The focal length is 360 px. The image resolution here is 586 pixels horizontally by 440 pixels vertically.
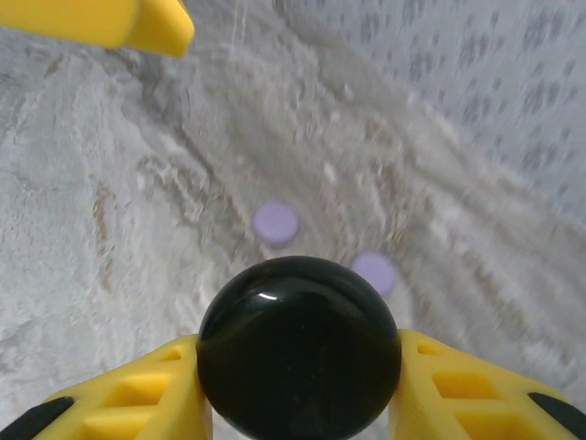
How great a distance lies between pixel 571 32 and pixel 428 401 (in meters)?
0.548

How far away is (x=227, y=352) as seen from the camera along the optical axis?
80 mm

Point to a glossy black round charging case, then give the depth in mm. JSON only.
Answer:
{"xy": [298, 344], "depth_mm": 79}

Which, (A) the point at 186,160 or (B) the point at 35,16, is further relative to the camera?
(A) the point at 186,160

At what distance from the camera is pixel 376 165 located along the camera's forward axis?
484mm

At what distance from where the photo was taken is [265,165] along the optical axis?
438mm

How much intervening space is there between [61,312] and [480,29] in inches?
23.98

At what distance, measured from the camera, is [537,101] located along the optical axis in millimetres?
490

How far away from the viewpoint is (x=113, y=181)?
37.8 cm

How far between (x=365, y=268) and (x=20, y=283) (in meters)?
0.317

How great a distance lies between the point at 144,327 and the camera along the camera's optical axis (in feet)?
1.013

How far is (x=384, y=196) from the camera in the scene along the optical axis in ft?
1.497

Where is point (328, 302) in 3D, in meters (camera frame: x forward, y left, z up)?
(0.078, -0.007, -0.018)

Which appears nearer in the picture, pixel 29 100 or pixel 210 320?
pixel 210 320

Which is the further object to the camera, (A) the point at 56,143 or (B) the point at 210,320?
(A) the point at 56,143

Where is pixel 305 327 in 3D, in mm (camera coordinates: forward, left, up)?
(78, -2, -24)

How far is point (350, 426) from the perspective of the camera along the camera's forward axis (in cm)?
8.2

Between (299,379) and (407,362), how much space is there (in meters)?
0.024
